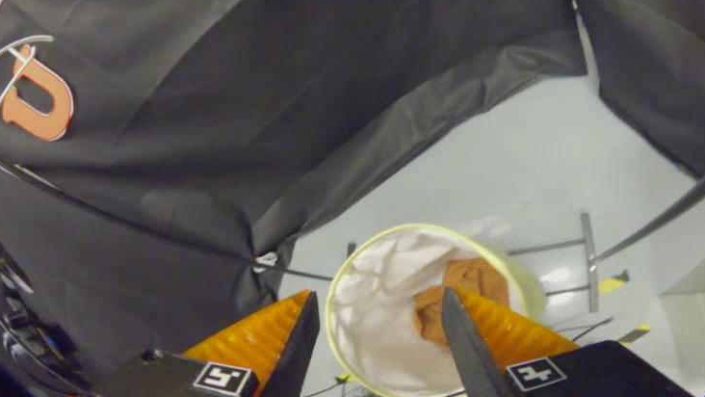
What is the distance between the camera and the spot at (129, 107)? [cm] 68.5
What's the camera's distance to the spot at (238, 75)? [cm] 76.2
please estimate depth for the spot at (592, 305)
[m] 0.476
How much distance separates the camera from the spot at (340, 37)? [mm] 765
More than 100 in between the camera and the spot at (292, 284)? nope
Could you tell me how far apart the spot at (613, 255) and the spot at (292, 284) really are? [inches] 47.3
